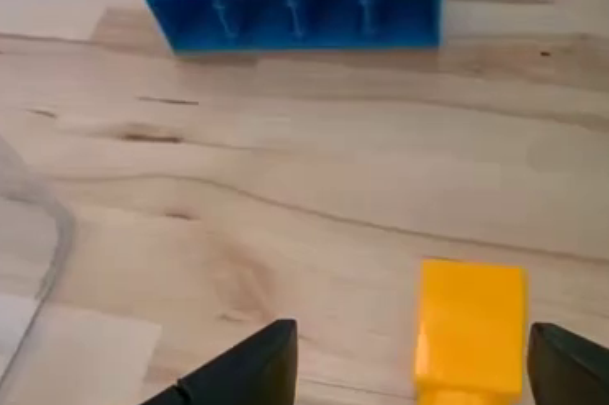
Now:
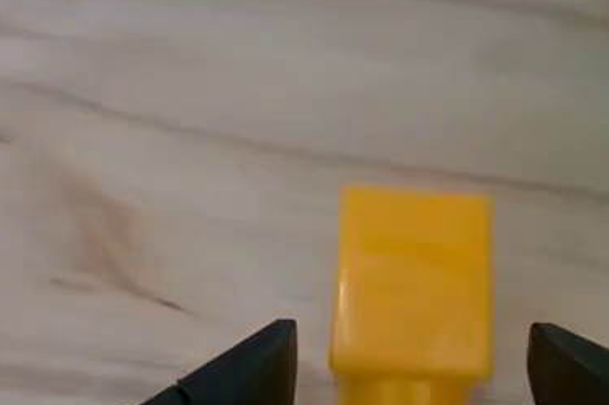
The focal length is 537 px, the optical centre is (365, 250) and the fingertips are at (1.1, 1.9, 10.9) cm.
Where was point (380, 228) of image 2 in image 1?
[450, 286]
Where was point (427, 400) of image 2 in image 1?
out of view
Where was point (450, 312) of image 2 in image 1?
[496, 347]
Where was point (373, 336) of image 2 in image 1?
[441, 362]
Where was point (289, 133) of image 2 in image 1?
[387, 214]
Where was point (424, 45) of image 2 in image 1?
[490, 149]
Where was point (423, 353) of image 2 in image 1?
[475, 375]
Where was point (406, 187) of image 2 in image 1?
[472, 255]
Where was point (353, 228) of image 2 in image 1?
[427, 288]
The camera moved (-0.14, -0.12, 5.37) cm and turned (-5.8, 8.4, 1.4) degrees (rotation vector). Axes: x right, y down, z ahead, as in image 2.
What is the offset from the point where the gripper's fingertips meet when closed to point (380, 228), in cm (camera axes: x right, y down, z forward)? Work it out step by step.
Match in image 1: (450, 286)
Lens distortion: small, but there's too little parallax to triangulate reliably
Depth by eye ~ 11.3 cm
Right of the camera = (x - centre x) * depth / focal length = (380 - 365) * 11.3 / 537 = 0.3 cm
Down from the camera = (y - centre y) * depth / focal length = (228 - 250) * 11.3 / 537 = -0.5 cm
Offset = (right, down, depth) - fingertips = (0.3, -0.5, 11.3) - (1.1, 1.9, 10.9) = (-0.8, -2.4, 0.4) cm
Between the fingers? no
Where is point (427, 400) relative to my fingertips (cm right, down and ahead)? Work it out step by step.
Match in image 1: out of view, so can't triangulate
Depth by eye ~ 10.7 cm
Right of the camera = (x - centre x) * depth / focal length = (427 - 365) * 10.7 / 537 = 1.2 cm
Down from the camera = (y - centre y) * depth / focal length = (400 - 250) * 10.7 / 537 = 3.0 cm
Offset = (right, down, depth) - fingertips = (1.2, 3.0, 10.7) - (1.1, 1.9, 10.9) = (0.1, 1.1, -0.2) cm
Between the fingers? maybe
